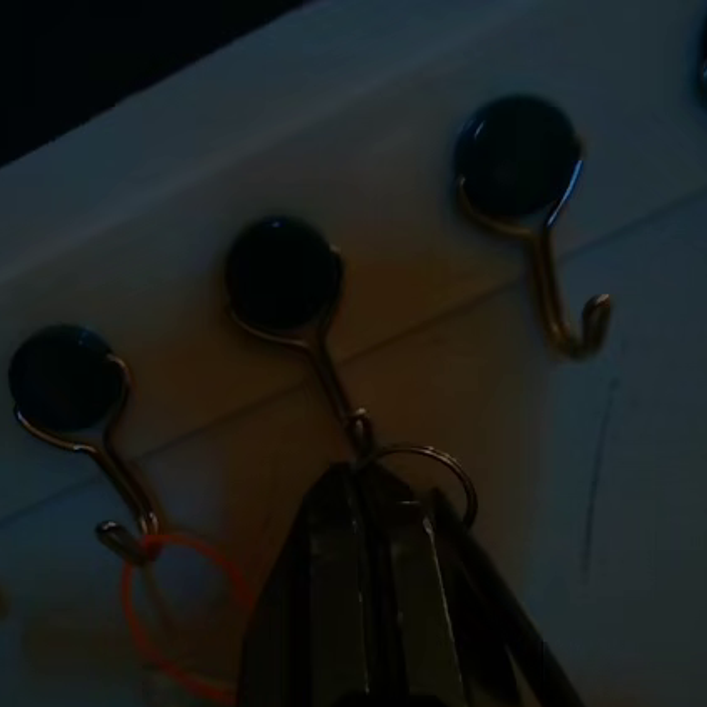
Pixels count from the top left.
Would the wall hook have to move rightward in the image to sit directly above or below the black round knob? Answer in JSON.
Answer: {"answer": "no"}
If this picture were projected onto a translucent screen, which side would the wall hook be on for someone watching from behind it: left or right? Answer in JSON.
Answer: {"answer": "left"}
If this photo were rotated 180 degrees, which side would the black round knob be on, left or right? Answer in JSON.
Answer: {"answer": "right"}
